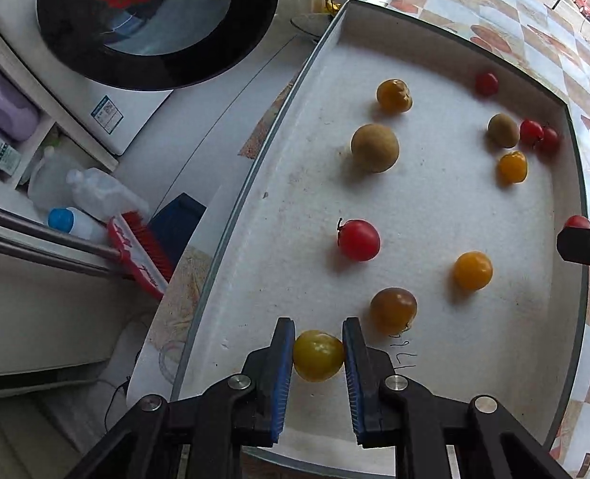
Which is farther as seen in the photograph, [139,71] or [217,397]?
[139,71]

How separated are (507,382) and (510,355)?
0.018 metres

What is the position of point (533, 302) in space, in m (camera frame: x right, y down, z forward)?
(0.156, 0.041, 0.142)

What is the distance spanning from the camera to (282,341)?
9.9 cm

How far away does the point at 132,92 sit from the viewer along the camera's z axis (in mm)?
662

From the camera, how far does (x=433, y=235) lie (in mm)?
152

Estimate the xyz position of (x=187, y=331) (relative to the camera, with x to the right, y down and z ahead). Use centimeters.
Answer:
(-6.0, 5.0, 14.7)

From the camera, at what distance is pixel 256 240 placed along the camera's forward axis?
6.10 inches

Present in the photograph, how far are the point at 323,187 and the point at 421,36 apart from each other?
0.516 feet

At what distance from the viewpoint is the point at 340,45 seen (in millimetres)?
195

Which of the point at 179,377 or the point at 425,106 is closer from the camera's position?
the point at 179,377

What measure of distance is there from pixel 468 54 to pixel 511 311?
0.652 feet

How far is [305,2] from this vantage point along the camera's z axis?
2.753 ft

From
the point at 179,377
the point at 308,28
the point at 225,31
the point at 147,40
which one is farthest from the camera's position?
the point at 308,28

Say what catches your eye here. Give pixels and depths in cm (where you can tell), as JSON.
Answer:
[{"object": "white tray", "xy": [268, 192], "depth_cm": 16.2}, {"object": "washing machine", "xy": [155, 6]}, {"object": "red tomato", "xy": [358, 239], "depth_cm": 13.6}, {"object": "yellow tomato", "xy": [317, 355], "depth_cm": 10.9}, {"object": "red brush", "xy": [140, 253], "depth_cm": 52.4}]

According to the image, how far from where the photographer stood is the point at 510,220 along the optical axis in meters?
0.156

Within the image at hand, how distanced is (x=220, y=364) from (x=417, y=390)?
10.4 centimetres

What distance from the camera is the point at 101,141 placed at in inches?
27.22
